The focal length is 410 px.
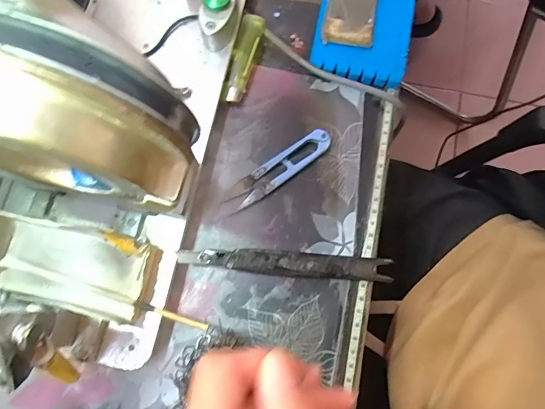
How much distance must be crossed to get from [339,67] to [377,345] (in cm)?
29.1

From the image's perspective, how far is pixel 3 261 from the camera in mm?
291

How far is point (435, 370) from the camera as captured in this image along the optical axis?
391mm

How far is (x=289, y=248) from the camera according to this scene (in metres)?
0.328

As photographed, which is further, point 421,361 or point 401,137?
point 401,137

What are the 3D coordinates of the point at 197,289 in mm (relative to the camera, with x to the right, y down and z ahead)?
(-58, 66, 320)

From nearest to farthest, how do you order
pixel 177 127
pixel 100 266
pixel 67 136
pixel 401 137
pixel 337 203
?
pixel 67 136 → pixel 177 127 → pixel 100 266 → pixel 337 203 → pixel 401 137

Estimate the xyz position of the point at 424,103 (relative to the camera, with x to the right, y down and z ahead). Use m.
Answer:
(0.396, -0.262, 1.069)

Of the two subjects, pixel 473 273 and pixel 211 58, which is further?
pixel 473 273

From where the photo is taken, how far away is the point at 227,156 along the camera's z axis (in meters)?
0.344

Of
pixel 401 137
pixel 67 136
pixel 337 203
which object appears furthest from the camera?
pixel 401 137

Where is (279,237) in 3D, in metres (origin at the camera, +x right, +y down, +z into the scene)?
(0.005, 0.026, 0.330)

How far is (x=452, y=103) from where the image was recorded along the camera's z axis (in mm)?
1066

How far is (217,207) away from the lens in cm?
33.3

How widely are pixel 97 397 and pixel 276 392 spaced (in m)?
0.203

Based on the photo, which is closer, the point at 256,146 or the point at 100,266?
the point at 100,266

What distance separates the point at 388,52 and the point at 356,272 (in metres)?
0.192

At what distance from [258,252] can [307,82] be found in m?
0.159

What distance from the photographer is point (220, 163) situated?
0.343m

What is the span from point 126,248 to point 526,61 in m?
1.395

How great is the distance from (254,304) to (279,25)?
0.246 m

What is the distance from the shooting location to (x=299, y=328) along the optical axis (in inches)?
12.39

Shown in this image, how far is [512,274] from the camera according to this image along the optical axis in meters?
0.395
